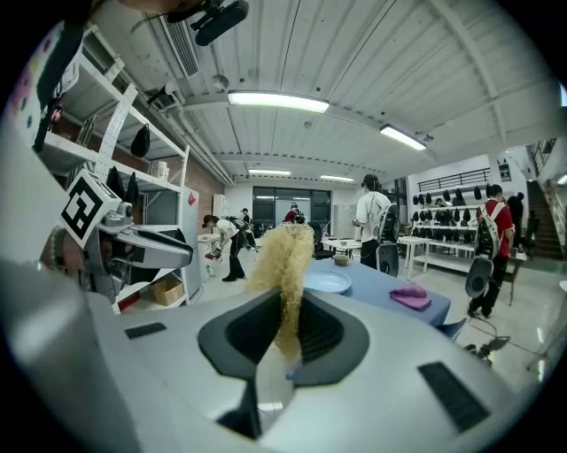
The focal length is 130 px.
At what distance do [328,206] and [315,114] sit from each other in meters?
3.814

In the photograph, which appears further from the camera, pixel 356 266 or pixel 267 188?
pixel 267 188

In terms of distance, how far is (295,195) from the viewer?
509.8cm

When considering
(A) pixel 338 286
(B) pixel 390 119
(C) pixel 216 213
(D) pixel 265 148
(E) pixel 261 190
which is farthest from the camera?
(E) pixel 261 190

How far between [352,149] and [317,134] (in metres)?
1.047

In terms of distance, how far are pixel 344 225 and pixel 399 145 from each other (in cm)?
353.9

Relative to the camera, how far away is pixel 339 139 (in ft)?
8.157

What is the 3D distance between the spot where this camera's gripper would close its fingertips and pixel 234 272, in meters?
2.453

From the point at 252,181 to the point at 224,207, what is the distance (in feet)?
4.778

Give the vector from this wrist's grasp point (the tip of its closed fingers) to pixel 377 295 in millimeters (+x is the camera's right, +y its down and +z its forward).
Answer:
(378, 250, 341)

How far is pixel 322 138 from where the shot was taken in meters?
2.528

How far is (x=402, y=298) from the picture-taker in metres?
0.369

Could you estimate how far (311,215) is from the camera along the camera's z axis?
16.975 feet

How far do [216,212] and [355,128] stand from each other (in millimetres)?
4072

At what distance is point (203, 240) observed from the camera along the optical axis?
2206 mm

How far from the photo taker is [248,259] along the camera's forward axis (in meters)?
3.518

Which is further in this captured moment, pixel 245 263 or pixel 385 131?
pixel 245 263

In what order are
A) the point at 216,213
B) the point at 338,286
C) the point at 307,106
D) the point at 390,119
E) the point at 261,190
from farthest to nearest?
the point at 261,190 → the point at 216,213 → the point at 390,119 → the point at 307,106 → the point at 338,286

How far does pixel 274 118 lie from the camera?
196.3 centimetres

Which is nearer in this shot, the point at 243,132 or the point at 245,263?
the point at 243,132

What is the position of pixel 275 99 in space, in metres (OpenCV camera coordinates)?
(-0.145, -1.421, 1.227)

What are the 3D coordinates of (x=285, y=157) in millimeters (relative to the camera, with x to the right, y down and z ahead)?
(-49, -1759, 3425)

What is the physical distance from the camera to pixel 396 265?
1.234m

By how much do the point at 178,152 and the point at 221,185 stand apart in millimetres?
3714

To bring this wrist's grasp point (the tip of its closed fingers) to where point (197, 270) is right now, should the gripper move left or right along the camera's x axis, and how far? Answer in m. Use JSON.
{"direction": "left", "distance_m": 1.338}

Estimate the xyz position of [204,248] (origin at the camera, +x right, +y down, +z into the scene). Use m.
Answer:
(-1.499, 0.480, 2.155)

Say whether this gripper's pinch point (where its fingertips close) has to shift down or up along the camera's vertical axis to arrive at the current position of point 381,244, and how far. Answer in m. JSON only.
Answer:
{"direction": "down", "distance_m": 0.190}
